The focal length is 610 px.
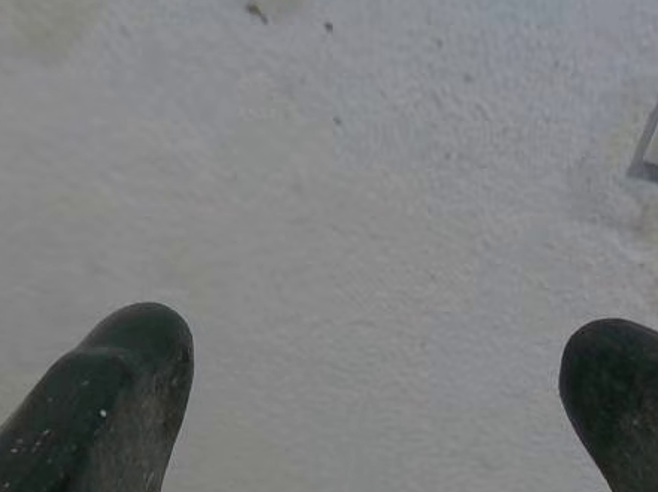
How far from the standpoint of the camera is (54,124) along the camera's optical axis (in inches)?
9.31

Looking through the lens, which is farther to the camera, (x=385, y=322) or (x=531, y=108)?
(x=385, y=322)

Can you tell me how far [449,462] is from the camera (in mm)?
271

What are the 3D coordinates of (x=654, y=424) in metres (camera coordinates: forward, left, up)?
(0.077, -0.043, -0.023)

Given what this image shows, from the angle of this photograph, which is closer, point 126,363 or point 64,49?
point 126,363

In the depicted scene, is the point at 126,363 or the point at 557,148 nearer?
the point at 126,363

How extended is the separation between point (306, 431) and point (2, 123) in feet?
0.586

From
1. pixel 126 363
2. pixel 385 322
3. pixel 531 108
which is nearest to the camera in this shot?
pixel 126 363

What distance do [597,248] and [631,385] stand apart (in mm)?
158

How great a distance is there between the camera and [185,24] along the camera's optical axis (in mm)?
219

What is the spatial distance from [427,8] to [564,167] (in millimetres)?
74

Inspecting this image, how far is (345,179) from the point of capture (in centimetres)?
23.1

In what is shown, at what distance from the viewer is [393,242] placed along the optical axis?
23.8 centimetres

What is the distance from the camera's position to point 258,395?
0.883 ft

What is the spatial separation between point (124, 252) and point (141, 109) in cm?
5.9

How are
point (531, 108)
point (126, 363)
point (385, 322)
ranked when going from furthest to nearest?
1. point (385, 322)
2. point (531, 108)
3. point (126, 363)

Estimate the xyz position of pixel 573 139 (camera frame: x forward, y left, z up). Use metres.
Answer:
(0.217, -0.087, 0.038)

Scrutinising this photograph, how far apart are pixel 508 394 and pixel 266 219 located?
125 millimetres

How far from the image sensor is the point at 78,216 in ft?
0.815

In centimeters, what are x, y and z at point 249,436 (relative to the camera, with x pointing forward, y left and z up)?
(27.7, 3.7, -8.8)

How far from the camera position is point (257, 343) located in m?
0.260

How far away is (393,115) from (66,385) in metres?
0.173

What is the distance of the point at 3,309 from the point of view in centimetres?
26.8
